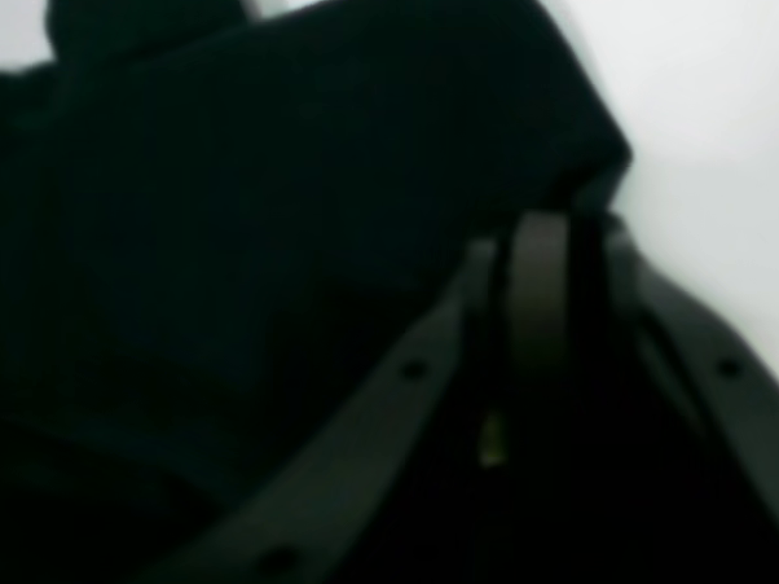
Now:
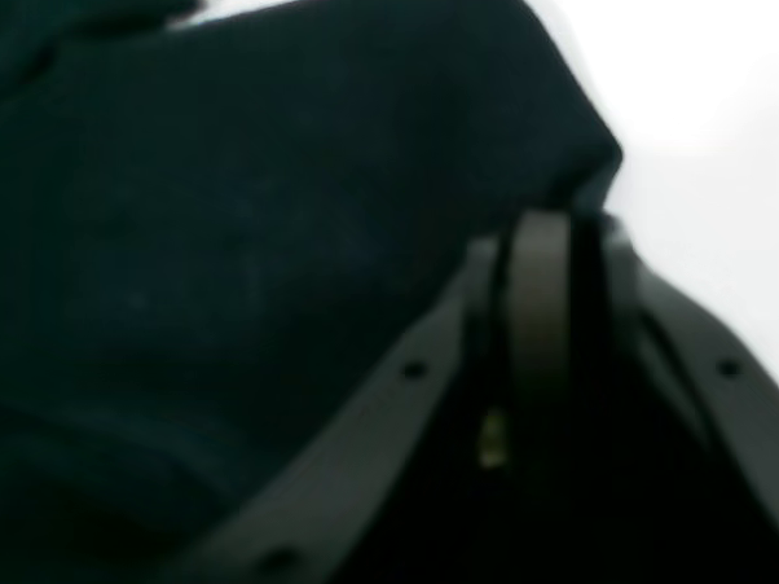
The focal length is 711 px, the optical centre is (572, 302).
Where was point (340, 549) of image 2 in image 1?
on the gripper
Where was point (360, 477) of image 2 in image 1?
on the gripper
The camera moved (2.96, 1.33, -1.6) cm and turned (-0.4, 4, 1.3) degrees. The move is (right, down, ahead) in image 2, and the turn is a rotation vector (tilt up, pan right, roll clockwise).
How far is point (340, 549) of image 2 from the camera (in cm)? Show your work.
Match in image 1: it moves with the camera, so can't triangulate
Depth ≈ 5.9 cm
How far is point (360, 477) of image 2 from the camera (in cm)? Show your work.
Match in image 1: it moves with the camera, so can't triangulate
Depth ≈ 6.8 cm
